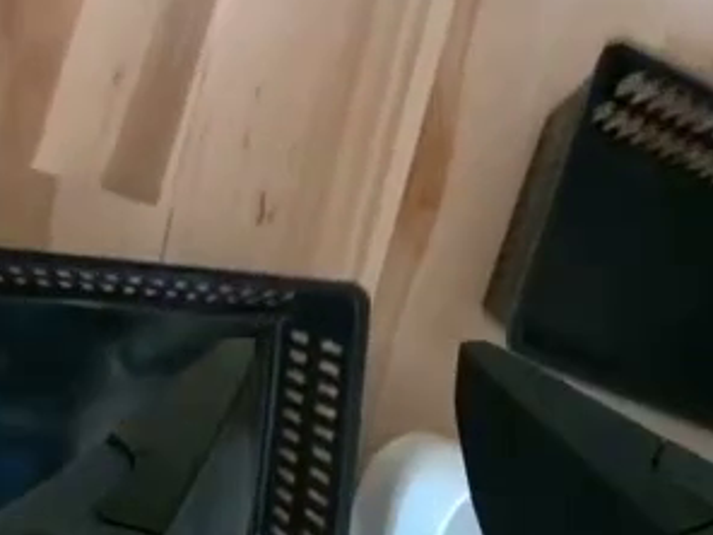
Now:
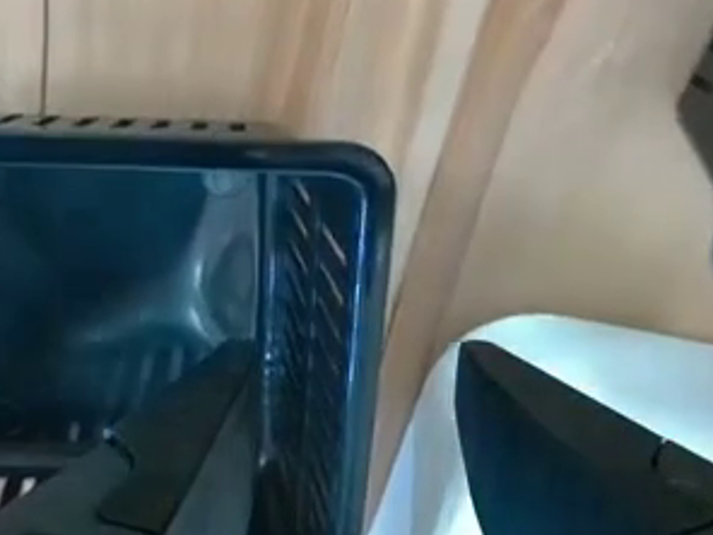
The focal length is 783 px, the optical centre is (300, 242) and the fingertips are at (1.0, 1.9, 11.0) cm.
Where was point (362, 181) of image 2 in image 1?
[356, 293]
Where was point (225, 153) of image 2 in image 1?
[263, 285]
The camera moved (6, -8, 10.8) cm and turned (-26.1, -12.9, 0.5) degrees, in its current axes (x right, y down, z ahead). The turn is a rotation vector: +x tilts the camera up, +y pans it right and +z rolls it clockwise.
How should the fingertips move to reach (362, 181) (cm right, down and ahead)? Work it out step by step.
Match in image 1: (356, 293)
Lens distortion: small
Corrected for the turn = (356, 293) rotated by (26.1, 12.9, -0.5) degrees = (554, -90)
Disparity in y = -90 - 181 = -271 px
Pixels from centre = -90 - 242 = -332 px
Depth = (focal length * move down - pixels from centre * move ahead) / disparity = (783 * (-8) - (-332) * 10.8) / (-271) = (-6264 - (-3585.6)) / (-271) = -2678.4 / (-271) = 9.9 cm
Right of the camera = (x - centre x) * depth / focal length = (362 - 300) * 9.9 / 783 = 0.8 cm
Down from the camera = (y - centre y) * depth / focal length = (181 - 242) * 9.9 / 783 = -0.8 cm
From the fingertips = (right, down, depth) - fingertips = (0.8, -0.8, 9.9) - (1.0, 1.9, 11.0) = (-0.2, -2.7, -1.1) cm
Between the fingers? no
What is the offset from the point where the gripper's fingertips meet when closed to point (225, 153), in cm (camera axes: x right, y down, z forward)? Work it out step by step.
Match in image 1: (263, 285)
Lens distortion: small
Corrected for the turn = (263, 285) rotated by (26.1, 12.9, -0.5) degrees = (447, -94)
Disparity in y = -94 - 153 = -247 px
Pixels from centre = -94 - 242 = -336 px
Depth = (focal length * move down - pixels from centre * move ahead) / disparity = (783 * (-8) - (-336) * 10.8) / (-247) = (-6264 - (-3628.8)) / (-247) = -2635.2 / (-247) = 10.7 cm
Right of the camera = (x - centre x) * depth / focal length = (225 - 300) * 10.7 / 783 = -1.0 cm
Down from the camera = (y - centre y) * depth / focal length = (153 - 242) * 10.7 / 783 = -1.2 cm
From the fingertips = (right, down, depth) - fingertips = (-1.0, -1.2, 10.7) - (1.0, 1.9, 11.0) = (-2.0, -3.1, -0.3) cm
Between the fingers? no
